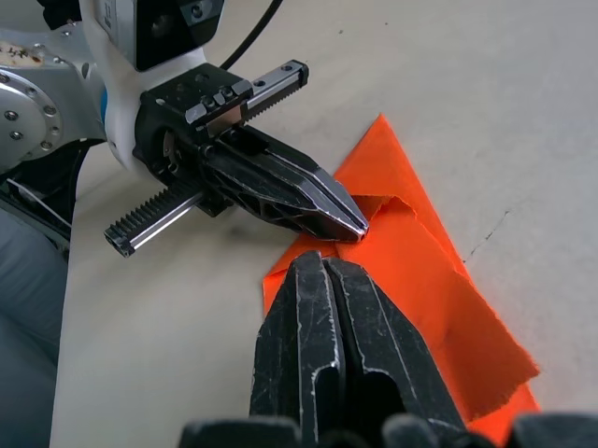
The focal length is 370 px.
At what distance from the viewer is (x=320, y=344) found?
0.06m

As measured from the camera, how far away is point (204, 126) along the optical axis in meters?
0.14

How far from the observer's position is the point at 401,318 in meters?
0.07

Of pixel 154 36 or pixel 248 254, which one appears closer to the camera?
pixel 154 36

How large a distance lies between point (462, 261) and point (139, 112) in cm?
14.0

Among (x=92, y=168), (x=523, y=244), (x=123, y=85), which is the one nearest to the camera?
(x=523, y=244)

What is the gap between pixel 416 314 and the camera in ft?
0.38

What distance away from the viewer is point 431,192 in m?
0.14

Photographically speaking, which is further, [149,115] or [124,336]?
[124,336]

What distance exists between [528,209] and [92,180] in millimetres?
338

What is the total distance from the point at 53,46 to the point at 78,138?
0.05 metres

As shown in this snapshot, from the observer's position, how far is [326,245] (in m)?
0.15

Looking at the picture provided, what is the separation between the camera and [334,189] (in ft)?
0.47

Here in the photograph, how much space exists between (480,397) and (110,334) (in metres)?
0.17

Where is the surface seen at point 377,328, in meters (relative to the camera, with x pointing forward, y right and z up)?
(0.066, 0.014, -0.019)

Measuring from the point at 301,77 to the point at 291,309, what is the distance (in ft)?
0.45

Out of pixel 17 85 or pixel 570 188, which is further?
pixel 17 85

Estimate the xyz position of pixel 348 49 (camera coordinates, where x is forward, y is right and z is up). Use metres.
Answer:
(0.249, 0.033, 0.118)

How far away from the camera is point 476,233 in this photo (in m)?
0.12

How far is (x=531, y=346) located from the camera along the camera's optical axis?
96mm

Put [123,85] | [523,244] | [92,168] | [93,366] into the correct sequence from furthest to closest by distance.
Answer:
[92,168], [93,366], [123,85], [523,244]

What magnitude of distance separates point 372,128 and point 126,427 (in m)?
0.17

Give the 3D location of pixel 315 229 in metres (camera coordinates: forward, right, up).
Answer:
(0.144, 0.006, -0.003)
